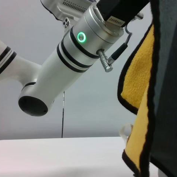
- Is the distance from the camera to the spot at pixel (43, 144) greater than the distance to the spot at pixel (113, 94)?
[1] Yes
[2] No
- 2
- Which is farther out, the spot at pixel (76, 153) or the spot at pixel (98, 101)?
[1] the spot at pixel (76, 153)
[2] the spot at pixel (98, 101)
- 2
- Compute the norm of the vector from the spot at pixel (43, 144) to the spot at pixel (120, 17).
[1] 50.8 centimetres
[2] 32.7 centimetres
- 1
- Farther one, the spot at pixel (120, 17) or the spot at pixel (90, 169)?
[1] the spot at pixel (120, 17)
[2] the spot at pixel (90, 169)
- 2
- From this vantage point, how far off is the spot at pixel (35, 17)?
[1] 242.9 centimetres
[2] 69.6 centimetres
[3] 130.0 centimetres
- 2
- need distance the spot at pixel (76, 153) to the spot at pixel (98, 101)
[1] 22.1 centimetres
[2] 32.8 centimetres
- 1
